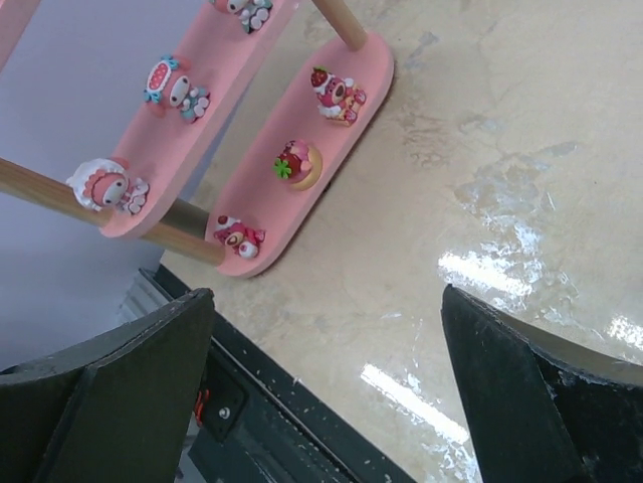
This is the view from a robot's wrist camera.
Check whether the distance from the camera to the spot at pixel x=250, y=355 exceeds 0.3 metres.
Answer:
yes
The spot at pixel x=311, y=450 vs the spot at pixel x=356, y=210: is the first one farther from the camera?
Answer:
no
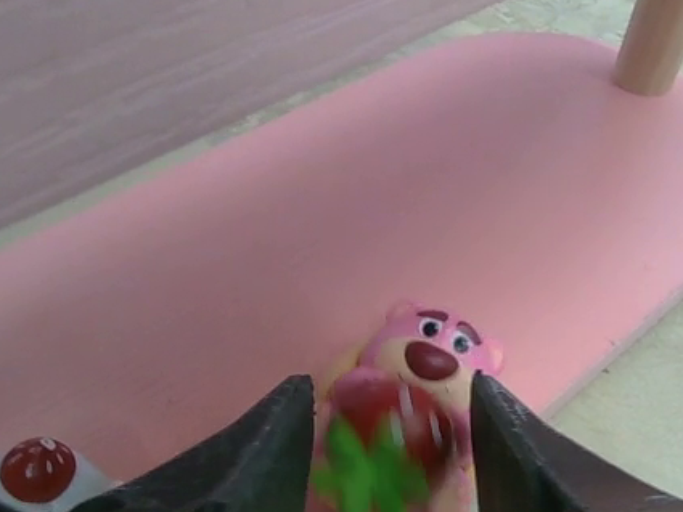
Check whether the distance from the camera to the spot at pixel x=423, y=395 exceeds 0.2 metres.
Answer:
no
The spot at pixel x=8, y=408 vs the spot at pixel x=404, y=424: is the first one farther from the camera?
Answer:
yes
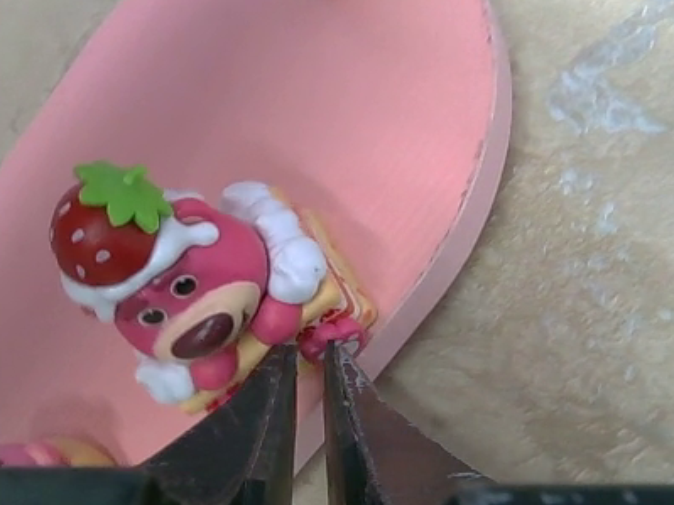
Check whether the distance from the camera to the spot at pixel x=220, y=345 exceeds 0.1 metres.
Answer:
yes
The spot at pixel x=431, y=97 vs the spot at pixel x=117, y=105: is the first one farther from the camera?
Answer:
no
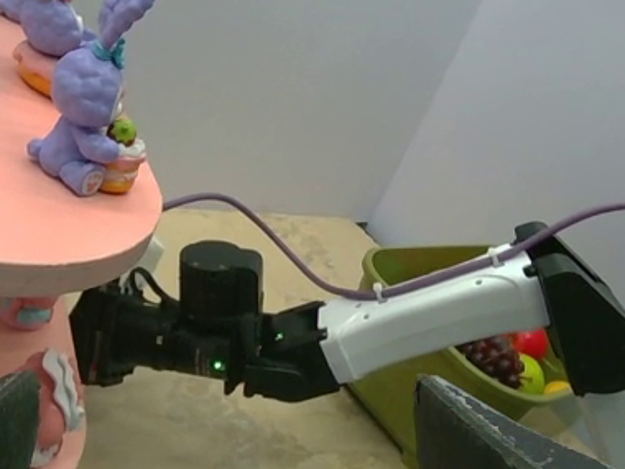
Check whether the distance from the camera to the spot at pixel x=27, y=412 exceeds 0.2 metres.
Answer:
no
The spot at pixel x=51, y=160 vs the spot at pixel x=425, y=41: is the first one farther from the camera?
Answer:
no
